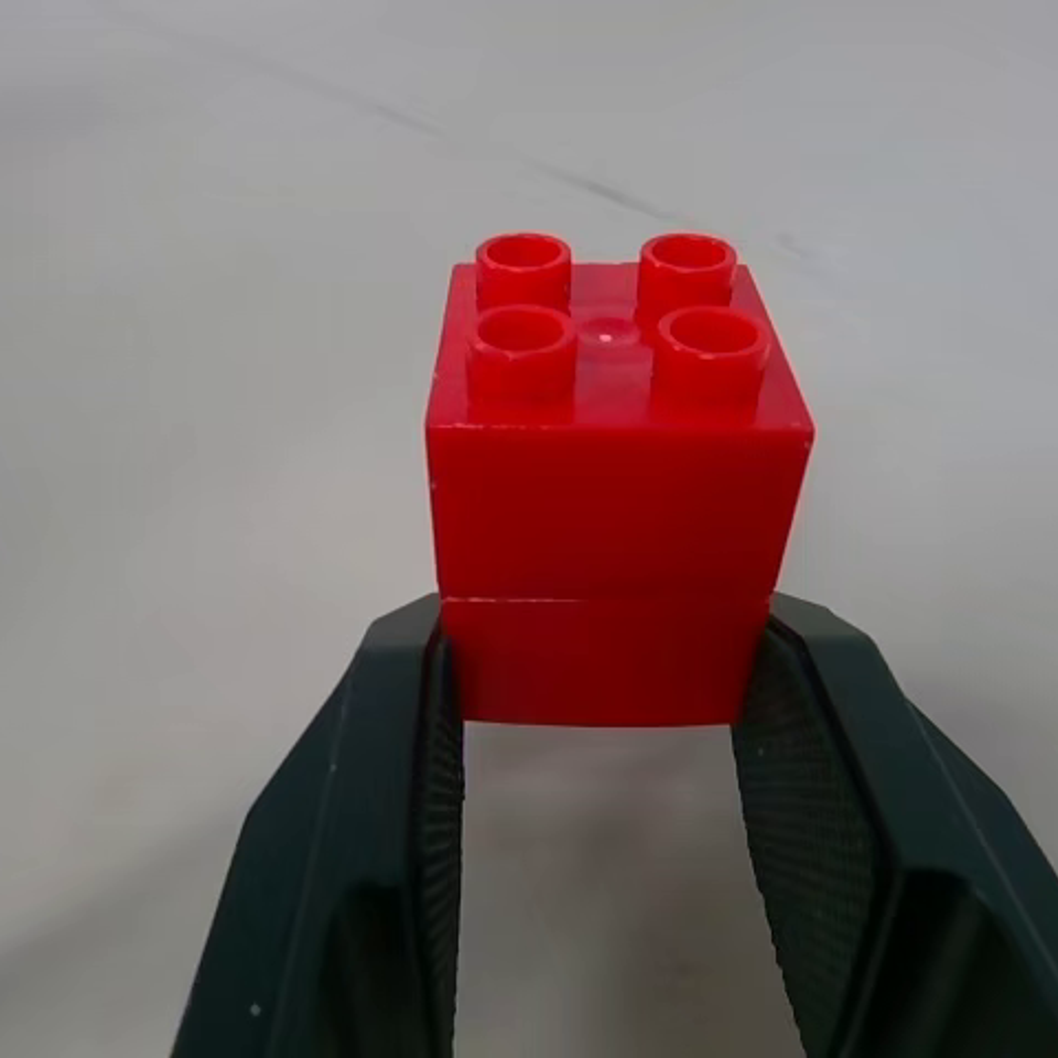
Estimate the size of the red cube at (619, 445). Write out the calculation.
True size ≈ 4.8 cm
Edge pixels: (619, 265), (619, 724)
Size in pixels = 724 - 265 = 459 px
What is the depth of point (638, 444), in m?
0.071
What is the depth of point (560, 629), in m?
0.081
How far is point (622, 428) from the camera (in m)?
0.071
